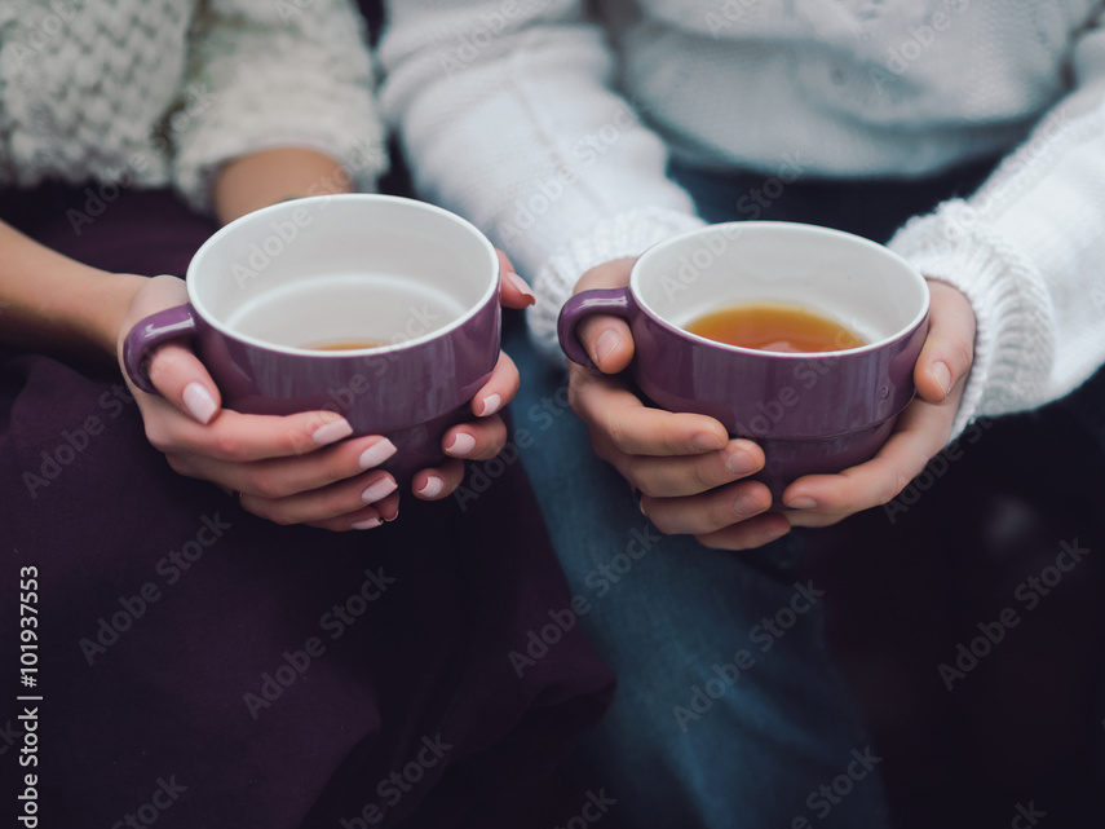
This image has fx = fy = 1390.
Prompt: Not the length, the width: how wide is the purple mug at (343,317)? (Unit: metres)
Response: around 0.128 m

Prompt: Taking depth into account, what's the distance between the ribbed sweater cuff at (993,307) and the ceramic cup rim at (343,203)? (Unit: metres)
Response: around 0.261 m

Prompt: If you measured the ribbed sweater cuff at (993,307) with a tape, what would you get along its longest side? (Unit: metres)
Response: around 0.092 m

